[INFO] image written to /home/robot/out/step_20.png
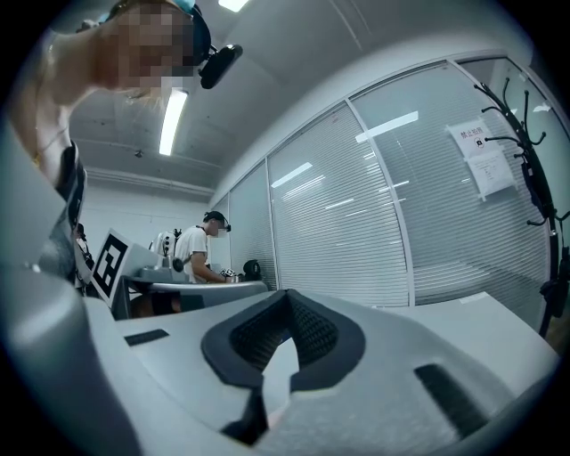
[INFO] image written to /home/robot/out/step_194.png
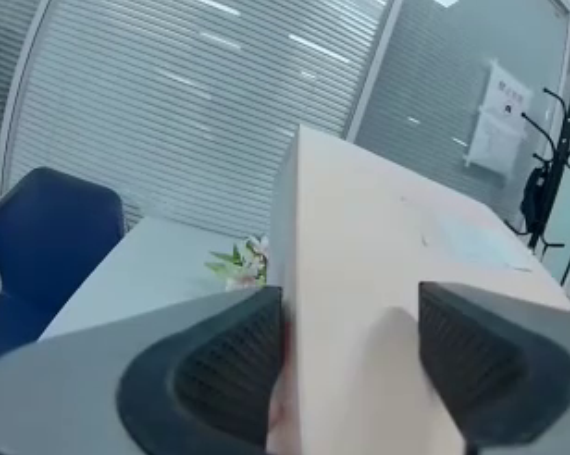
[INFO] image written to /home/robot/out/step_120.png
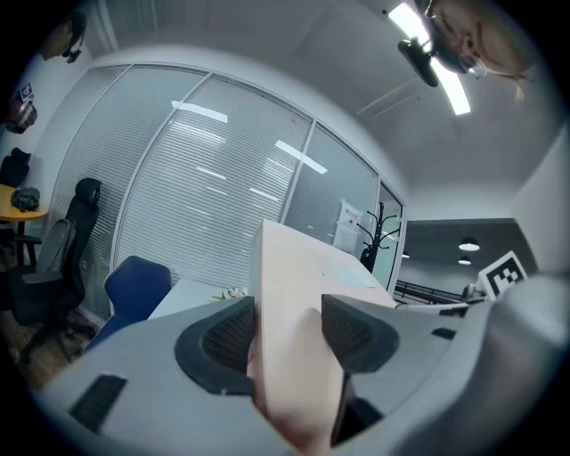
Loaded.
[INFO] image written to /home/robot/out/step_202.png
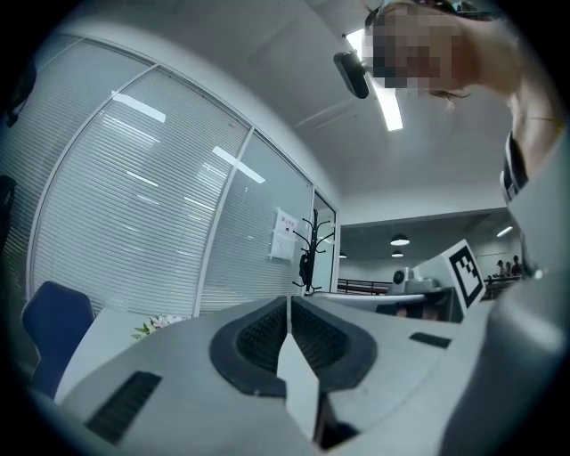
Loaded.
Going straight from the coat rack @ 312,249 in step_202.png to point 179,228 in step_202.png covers 1.0 meters.
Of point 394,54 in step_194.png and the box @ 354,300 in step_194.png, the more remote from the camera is point 394,54 in step_194.png.
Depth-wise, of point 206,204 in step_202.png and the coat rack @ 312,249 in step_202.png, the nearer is point 206,204 in step_202.png.
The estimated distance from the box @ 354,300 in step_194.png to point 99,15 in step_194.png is 1.0 meters.
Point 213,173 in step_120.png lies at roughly 0.8 meters from the camera.
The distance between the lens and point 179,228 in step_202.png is 0.7 meters.
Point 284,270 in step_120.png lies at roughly 0.1 meters from the camera.
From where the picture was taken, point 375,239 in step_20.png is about 0.7 meters away.
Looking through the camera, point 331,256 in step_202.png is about 2.2 meters away.
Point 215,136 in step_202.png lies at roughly 0.9 meters from the camera.
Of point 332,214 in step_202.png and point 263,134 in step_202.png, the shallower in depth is point 263,134 in step_202.png.
